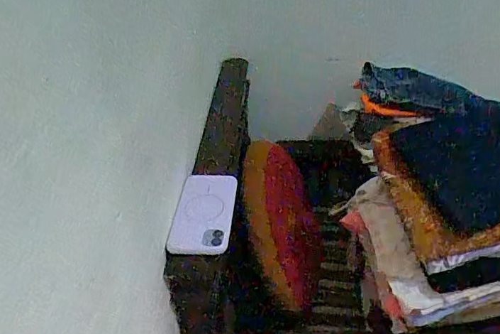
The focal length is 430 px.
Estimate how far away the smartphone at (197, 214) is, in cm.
60.4
